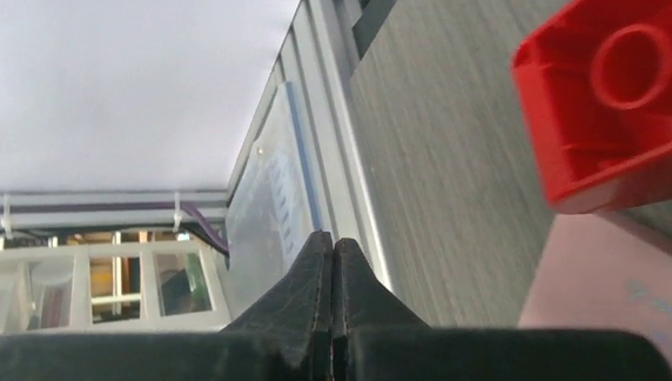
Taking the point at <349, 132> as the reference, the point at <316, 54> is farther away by 4.3 centimeters.
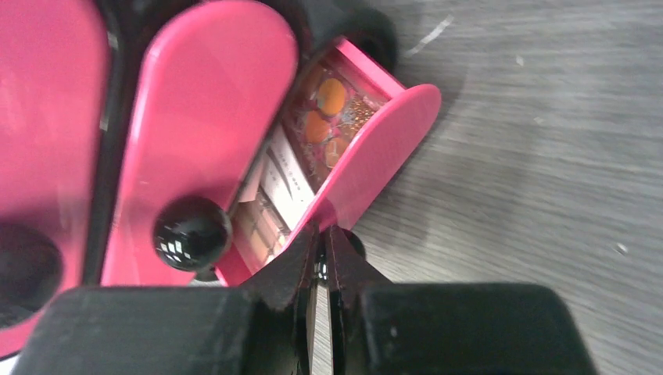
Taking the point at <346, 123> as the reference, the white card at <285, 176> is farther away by 3.3 centimeters.
